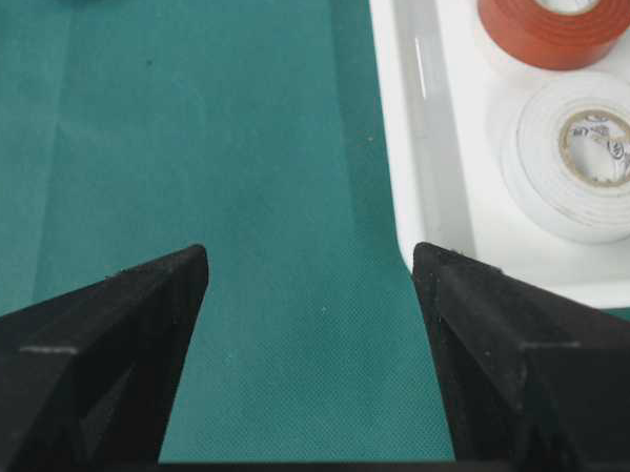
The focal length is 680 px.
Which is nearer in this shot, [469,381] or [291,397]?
[469,381]

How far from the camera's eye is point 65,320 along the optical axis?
10.2 centimetres

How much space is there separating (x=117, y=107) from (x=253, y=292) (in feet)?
0.35

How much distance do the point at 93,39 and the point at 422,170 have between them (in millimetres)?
166

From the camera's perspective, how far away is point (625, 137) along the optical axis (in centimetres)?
29.8

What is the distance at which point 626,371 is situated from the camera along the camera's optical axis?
0.08m

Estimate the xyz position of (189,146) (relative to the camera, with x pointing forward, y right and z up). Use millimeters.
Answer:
(306, -56, 40)

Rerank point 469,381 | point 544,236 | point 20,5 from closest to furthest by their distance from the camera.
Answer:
point 469,381, point 544,236, point 20,5

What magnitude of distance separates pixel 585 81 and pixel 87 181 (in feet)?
0.73

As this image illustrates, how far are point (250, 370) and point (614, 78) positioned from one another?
0.20m

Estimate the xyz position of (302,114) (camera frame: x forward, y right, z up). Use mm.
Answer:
(314, -6, 56)

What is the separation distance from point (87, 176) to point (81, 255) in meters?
0.04

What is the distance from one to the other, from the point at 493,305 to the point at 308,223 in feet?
0.63

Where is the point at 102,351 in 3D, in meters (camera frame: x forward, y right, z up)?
(0.098, -0.031, -0.017)

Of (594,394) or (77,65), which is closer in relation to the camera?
(594,394)

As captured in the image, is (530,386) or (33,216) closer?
(530,386)

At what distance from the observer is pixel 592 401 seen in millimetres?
78

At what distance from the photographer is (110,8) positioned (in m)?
0.33

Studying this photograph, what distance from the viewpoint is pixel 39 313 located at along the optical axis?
0.346ft

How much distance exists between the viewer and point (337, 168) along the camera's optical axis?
305mm

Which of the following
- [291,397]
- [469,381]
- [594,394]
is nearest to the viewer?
[594,394]

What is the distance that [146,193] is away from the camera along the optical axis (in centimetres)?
29.7

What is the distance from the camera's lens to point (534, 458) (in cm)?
9.2
